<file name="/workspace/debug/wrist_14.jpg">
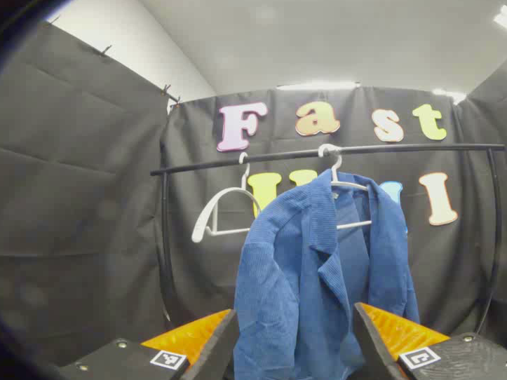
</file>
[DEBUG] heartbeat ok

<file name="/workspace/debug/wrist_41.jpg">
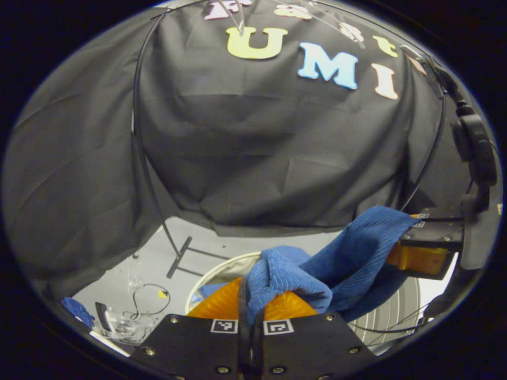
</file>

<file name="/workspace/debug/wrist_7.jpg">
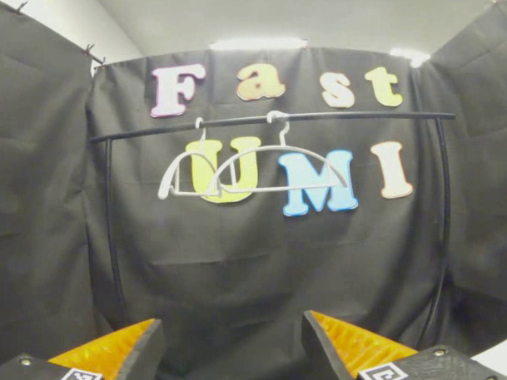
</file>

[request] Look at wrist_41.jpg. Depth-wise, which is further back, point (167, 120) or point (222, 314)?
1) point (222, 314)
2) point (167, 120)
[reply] 2
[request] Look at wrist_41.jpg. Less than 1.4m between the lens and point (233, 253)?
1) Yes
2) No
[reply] 1
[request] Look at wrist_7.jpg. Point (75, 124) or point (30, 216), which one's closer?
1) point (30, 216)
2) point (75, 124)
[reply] 1
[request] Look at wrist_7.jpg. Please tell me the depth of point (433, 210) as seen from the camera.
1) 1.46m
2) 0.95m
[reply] 2
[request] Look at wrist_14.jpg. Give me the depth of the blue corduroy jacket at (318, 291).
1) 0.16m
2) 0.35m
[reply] 2
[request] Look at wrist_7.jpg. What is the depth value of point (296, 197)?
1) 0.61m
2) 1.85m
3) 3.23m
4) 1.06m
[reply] 4
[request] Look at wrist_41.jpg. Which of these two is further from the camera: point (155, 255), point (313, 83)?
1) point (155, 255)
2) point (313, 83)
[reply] 1
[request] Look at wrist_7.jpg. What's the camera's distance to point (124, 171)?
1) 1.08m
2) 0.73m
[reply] 1
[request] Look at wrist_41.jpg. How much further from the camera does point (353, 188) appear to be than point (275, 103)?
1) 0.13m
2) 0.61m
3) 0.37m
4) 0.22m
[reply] 1
